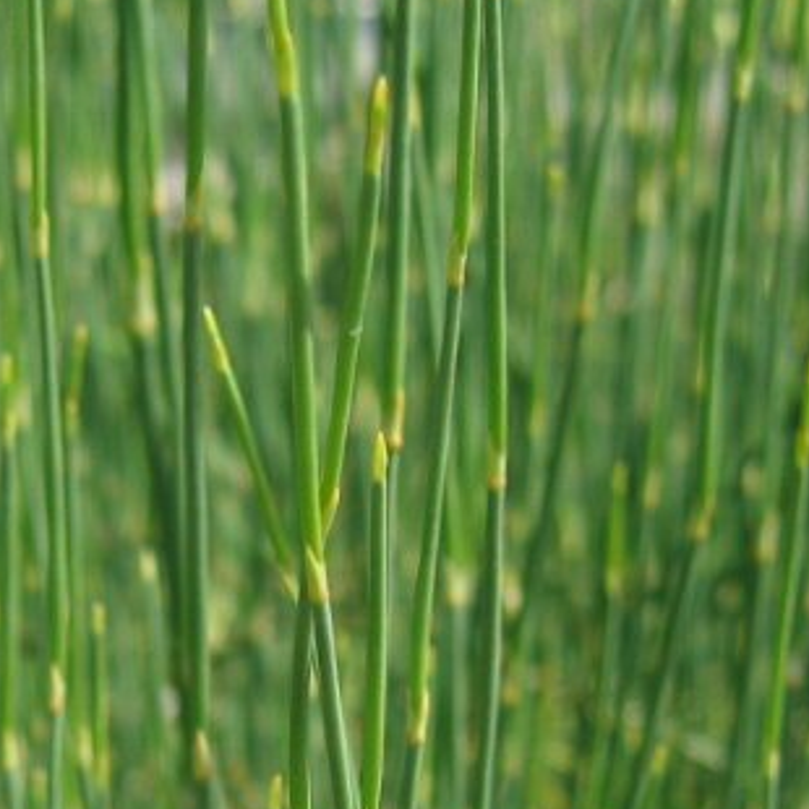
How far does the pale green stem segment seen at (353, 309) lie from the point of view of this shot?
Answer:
About 9.1 inches.
